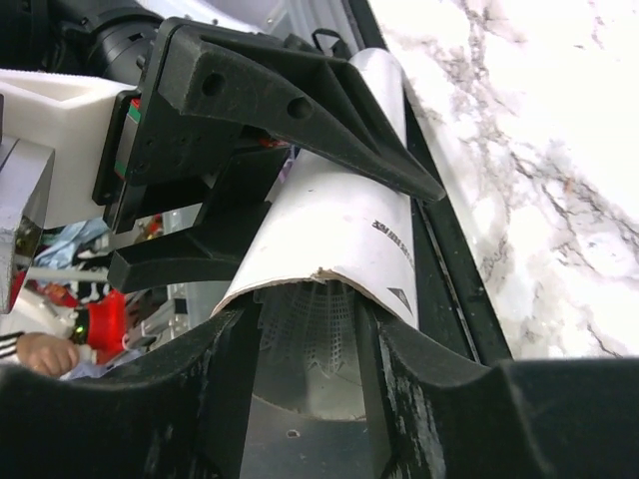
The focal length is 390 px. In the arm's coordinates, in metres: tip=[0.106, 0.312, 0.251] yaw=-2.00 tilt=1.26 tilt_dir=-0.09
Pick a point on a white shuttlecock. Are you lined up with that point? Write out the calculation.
White shuttlecock: at (307, 318)
Where the gripper would land if it went straight down: (339, 296)
Gap right in the picture ≈ -0.008 m
Gap up in the picture ≈ -0.009 m
Picture right, in the arm's axes = (cos(yaw), sin(yaw)) = (cos(-2.00), sin(-2.00)) = (-0.416, -0.909)
Picture up, in the arm's axes = (-sin(yaw), cos(yaw)) = (0.909, -0.416)
Move = gap right · picture right + gap up · picture up = -0.008 · (-0.416, -0.909) + (-0.009) · (0.909, -0.416) = (-0.005, 0.011) m
Goal = tip + move = (0.106, 0.312) + (-0.005, 0.011) = (0.101, 0.323) m
Distance to move = √((-0.005)² + 0.011²) = 0.012 m
Lined up (within 0.02 m)? 0.012 < 0.02, so yes
